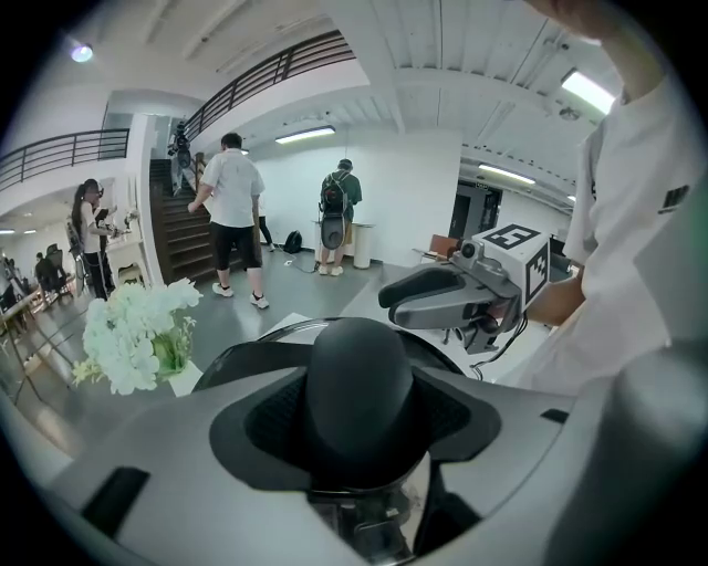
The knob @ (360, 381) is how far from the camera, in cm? 8.8 cm.
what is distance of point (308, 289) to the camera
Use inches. 80.1 in.
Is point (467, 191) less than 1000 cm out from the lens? Yes.
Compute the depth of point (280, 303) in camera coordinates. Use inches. 66.9 in.
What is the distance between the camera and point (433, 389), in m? 0.078 m.
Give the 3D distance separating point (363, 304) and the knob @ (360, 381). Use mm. 1944 mm.
